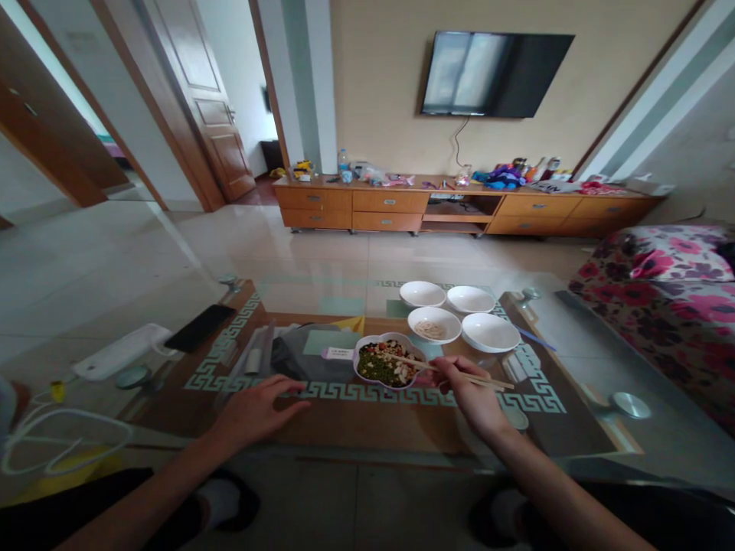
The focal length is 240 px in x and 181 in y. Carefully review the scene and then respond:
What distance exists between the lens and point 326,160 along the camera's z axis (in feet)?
5.846

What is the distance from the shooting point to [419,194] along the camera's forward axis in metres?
1.689

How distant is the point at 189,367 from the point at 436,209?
70.65 inches

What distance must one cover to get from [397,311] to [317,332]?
22.2 centimetres

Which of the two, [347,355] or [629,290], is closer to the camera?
[347,355]

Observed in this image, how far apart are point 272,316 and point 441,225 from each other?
1.539 meters

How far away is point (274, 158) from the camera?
12.499 feet

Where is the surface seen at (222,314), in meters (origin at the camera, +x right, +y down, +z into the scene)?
(-0.365, 0.133, 0.593)

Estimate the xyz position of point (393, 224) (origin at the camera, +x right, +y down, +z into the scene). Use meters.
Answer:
(0.200, -0.520, 1.851)

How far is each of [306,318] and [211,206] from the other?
2.297 metres

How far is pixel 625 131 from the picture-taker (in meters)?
1.682

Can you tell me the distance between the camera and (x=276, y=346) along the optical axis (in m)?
0.755

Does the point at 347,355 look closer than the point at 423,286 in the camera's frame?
Yes

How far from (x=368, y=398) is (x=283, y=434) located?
0.159m

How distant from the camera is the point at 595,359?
1.106 m

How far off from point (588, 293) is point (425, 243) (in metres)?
1.099

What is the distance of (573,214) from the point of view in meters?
1.808

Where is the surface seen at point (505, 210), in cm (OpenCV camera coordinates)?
(99.4, -62.3, 174.9)

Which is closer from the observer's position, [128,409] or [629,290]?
[128,409]

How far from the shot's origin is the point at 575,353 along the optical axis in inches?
44.66

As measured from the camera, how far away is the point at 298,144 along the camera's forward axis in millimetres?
1725
